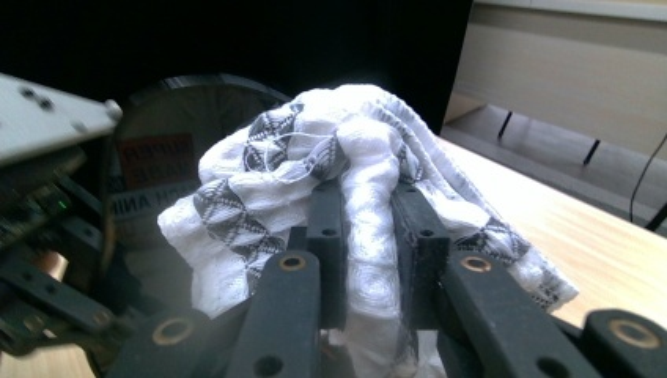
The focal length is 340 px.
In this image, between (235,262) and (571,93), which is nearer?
(235,262)

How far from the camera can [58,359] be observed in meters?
0.295

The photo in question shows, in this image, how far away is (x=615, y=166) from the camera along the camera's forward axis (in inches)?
61.19

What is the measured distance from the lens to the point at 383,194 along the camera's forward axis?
91 mm

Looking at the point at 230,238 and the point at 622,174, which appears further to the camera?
the point at 622,174

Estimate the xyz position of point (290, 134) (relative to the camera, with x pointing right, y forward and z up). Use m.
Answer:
(-0.013, 0.103, 0.016)

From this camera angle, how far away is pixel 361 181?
0.302 ft

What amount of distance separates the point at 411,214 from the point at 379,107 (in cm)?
4.1

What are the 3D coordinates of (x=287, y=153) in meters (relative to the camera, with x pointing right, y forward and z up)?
(-0.014, 0.103, 0.011)

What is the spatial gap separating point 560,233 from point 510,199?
2.86 inches

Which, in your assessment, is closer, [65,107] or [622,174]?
[65,107]

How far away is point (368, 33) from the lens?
0.993 meters

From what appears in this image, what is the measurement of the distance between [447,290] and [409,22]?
117.1 centimetres

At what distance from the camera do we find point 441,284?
74 millimetres

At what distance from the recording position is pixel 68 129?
0.131 meters

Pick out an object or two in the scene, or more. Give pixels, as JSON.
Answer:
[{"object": "black pan", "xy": [158, 189]}]

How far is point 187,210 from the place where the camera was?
0.321 feet

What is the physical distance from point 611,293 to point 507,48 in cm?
147.1
